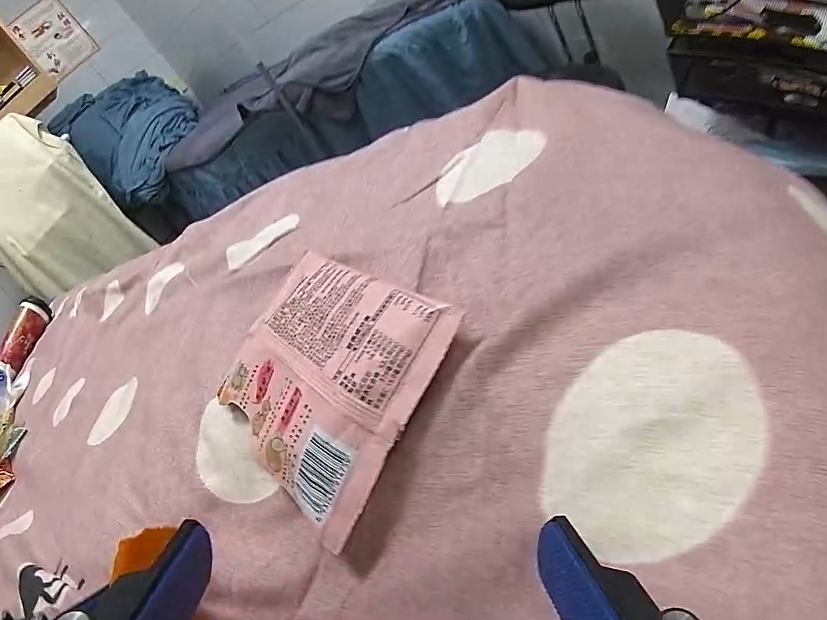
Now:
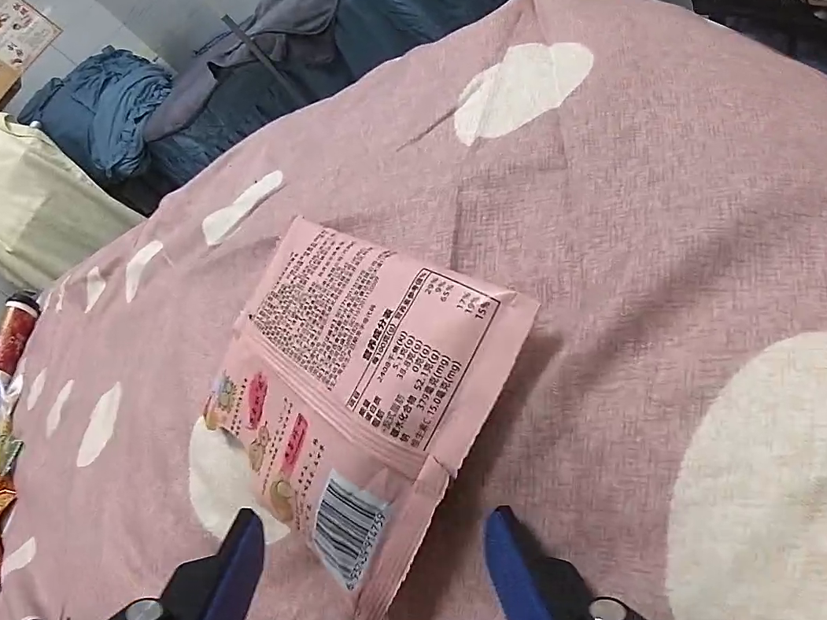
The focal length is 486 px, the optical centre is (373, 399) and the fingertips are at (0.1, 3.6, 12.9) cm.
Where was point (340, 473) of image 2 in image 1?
[321, 427]
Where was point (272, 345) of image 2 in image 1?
[281, 340]
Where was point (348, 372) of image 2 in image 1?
[335, 357]
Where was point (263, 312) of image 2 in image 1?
[276, 318]
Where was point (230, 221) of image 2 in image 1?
[251, 251]
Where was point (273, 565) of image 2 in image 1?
[258, 519]
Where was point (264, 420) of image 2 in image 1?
[268, 395]
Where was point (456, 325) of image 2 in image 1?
[411, 325]
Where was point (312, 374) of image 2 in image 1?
[309, 359]
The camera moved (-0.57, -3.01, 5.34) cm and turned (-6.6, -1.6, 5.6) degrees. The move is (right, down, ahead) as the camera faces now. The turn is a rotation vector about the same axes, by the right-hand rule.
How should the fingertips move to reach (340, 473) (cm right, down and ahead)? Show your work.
Match in image 1: (321, 427)
Lens distortion: small
With the camera's turn undone = (321, 427) rotated by (6.6, 1.6, -5.6) degrees = (335, 375)
Parallax in y = 375 - 473 = -98 px
Pixels from centre = 375 - 399 = -24 px
Depth = (focal length * move down - pixels from centre * move ahead) / parallax = (486 * (-3.01) - (-24) * 5.34) / (-98) = (-1462.86 - (-128.16)) / (-98) = -1334.7 / (-98) = 13.6 cm
Right of the camera = (x - centre x) * depth / focal length = (340 - 373) * 13.6 / 486 = -0.9 cm
Down from the camera = (y - centre y) * depth / focal length = (473 - 399) * 13.6 / 486 = 2.1 cm
From the fingertips = (right, down, depth) - fingertips = (-0.9, 2.1, 13.6) - (0.1, 3.6, 12.9) = (-1.0, -1.5, 0.7) cm
If I closed now, would that point be between the fingertips? maybe
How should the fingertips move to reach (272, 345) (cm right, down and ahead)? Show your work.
Match in image 1: (281, 340)
Lens distortion: small
With the camera's turn undone = (281, 340) rotated by (6.6, 1.6, -5.6) degrees = (285, 292)
Parallax in y = 292 - 345 = -53 px
Pixels from centre = 292 - 399 = -107 px
Depth = (focal length * move down - pixels from centre * move ahead) / parallax = (486 * (-3.01) - (-107) * 5.34) / (-53) = (-1462.86 - (-571.38)) / (-53) = -891.48 / (-53) = 16.8 cm
Right of the camera = (x - centre x) * depth / focal length = (272 - 373) * 16.8 / 486 = -3.5 cm
Down from the camera = (y - centre y) * depth / focal length = (345 - 399) * 16.8 / 486 = -1.9 cm
From the fingertips = (right, down, depth) - fingertips = (-3.5, -1.9, 16.8) - (0.1, 3.6, 12.9) = (-3.6, -5.5, 3.9) cm
If I closed now, would that point be between the fingertips? no
